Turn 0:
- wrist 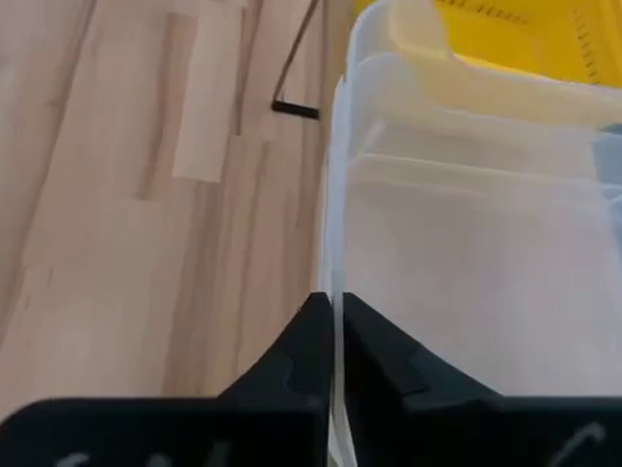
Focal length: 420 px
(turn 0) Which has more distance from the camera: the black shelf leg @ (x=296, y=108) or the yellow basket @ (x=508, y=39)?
black shelf leg
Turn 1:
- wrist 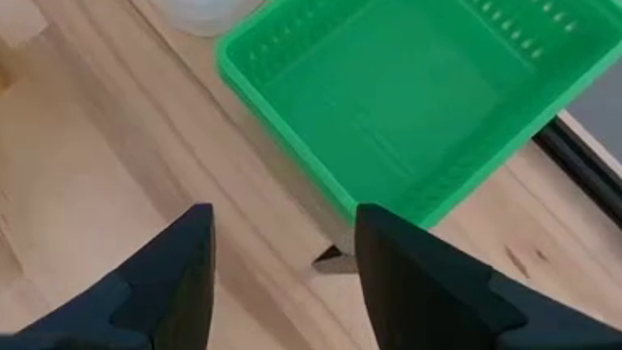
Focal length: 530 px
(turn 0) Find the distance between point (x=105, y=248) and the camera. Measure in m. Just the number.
0.320
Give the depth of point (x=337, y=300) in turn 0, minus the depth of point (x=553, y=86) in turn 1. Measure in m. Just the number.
-0.150
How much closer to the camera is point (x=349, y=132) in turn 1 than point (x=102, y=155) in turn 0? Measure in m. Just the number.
0.073
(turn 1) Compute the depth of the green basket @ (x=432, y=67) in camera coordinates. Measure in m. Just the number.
0.283
